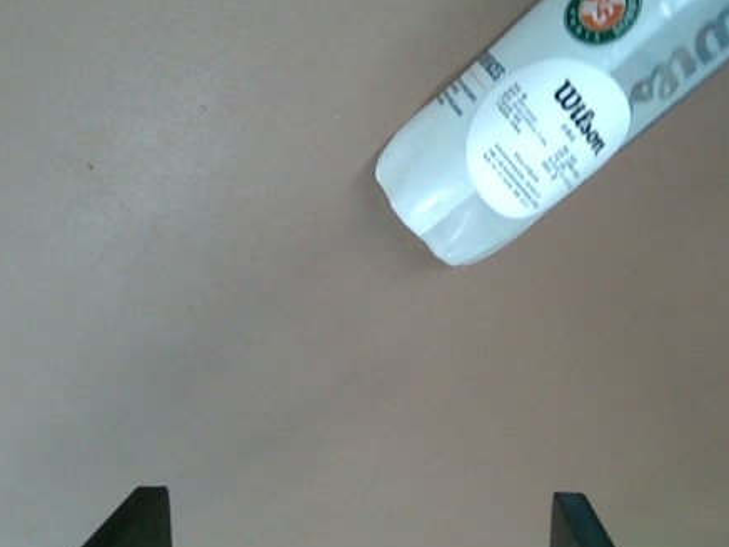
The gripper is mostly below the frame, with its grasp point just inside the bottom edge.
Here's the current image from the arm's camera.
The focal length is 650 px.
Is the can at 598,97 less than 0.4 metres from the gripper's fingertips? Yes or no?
yes
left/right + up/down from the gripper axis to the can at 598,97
right: 0.089 metres; up: 0.129 metres
